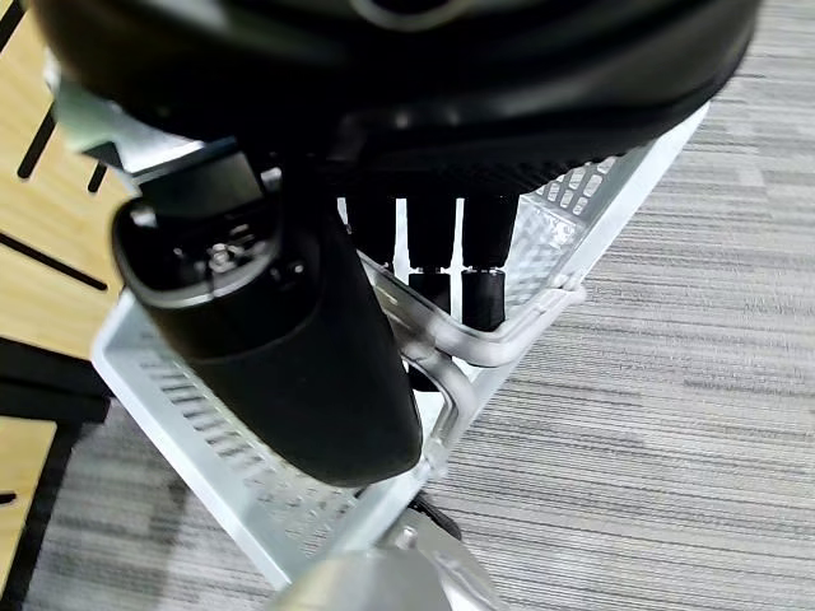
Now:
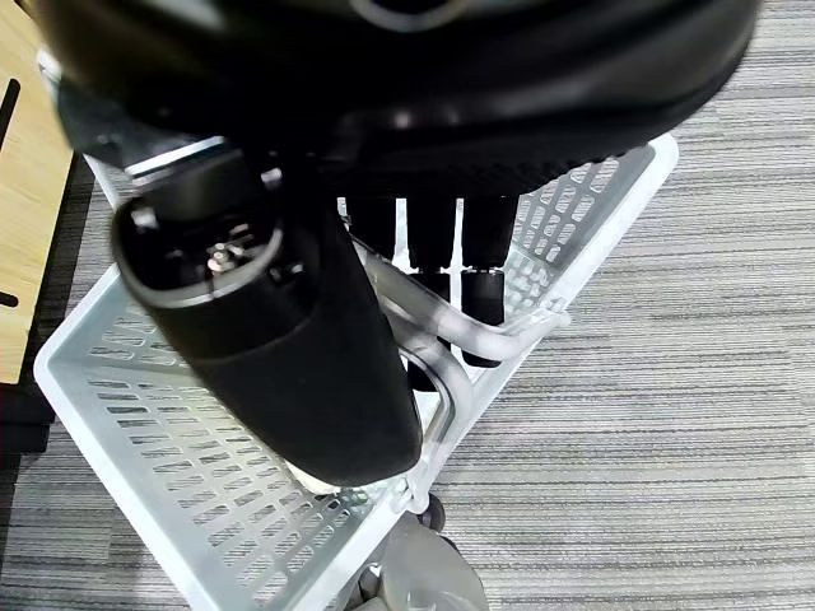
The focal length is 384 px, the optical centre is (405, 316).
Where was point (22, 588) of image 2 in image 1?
[63, 546]
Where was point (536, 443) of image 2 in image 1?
[555, 484]
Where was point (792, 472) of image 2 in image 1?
[799, 548]
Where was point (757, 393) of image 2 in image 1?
[774, 467]
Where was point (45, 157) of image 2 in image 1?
hidden
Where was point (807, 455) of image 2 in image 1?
out of view
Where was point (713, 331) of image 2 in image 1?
[738, 401]
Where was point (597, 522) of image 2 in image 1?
[605, 569]
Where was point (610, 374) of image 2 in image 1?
[633, 429]
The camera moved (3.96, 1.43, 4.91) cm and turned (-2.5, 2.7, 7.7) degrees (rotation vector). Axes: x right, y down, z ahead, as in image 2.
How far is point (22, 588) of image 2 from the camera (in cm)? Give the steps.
Match in image 1: (63, 546)
Lens distortion: too large to triangulate
Depth ~ 53.3 cm
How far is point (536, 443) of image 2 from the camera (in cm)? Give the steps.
Match in image 1: (555, 484)
Lens distortion: small
With the camera's turn undone = (555, 484) rotated by (2.5, -2.7, -7.7) degrees = (551, 442)
Parallax in x = 551 - 536 = 15 px
Pixels from centre = 551 - 405 = 146 px
Depth = (focal length * move right - pixels from centre * move ahead) / parallax = (384 * 3.96 - 146 * 4.91) / 15 = (1520.64 - 716.86) / 15 = 803.78 / 15 = 53.6 cm
